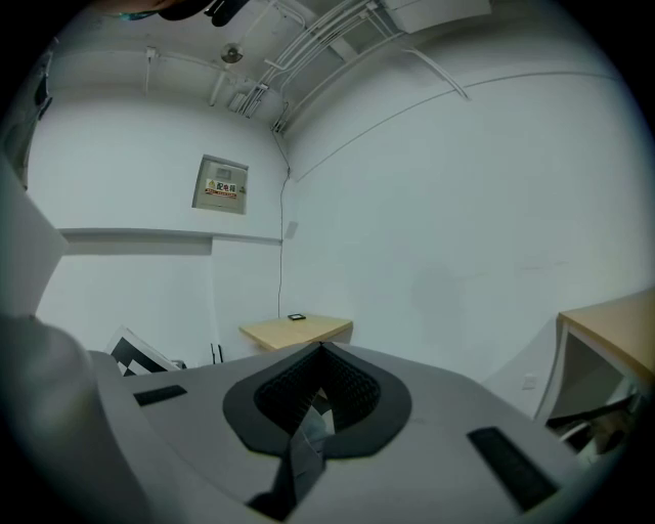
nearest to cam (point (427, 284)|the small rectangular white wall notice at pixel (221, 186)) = Point (427, 284).
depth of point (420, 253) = 711 mm.
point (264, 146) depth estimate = 1323 mm.
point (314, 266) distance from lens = 1236 mm.
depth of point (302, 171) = 1345 mm.
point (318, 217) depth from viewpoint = 1203 mm.
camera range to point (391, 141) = 770 mm.
